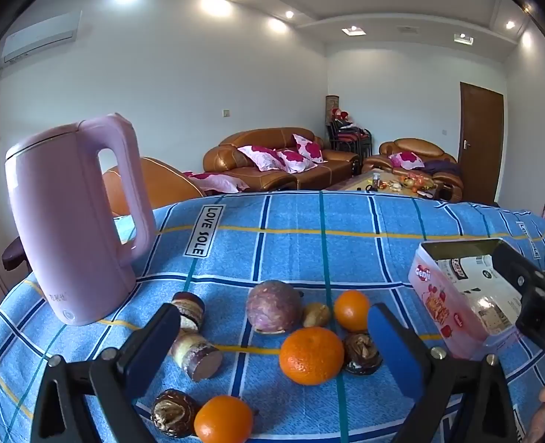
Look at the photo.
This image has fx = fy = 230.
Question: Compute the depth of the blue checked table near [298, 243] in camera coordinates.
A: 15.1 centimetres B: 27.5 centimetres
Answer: B

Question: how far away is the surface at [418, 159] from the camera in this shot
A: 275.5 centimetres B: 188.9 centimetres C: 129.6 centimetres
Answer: A

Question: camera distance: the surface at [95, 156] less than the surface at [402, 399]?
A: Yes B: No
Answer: B

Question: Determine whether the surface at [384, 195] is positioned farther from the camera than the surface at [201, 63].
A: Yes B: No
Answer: B

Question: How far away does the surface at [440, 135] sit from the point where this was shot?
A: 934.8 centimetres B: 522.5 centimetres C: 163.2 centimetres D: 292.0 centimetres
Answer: D

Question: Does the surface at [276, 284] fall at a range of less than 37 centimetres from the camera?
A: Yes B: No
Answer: A

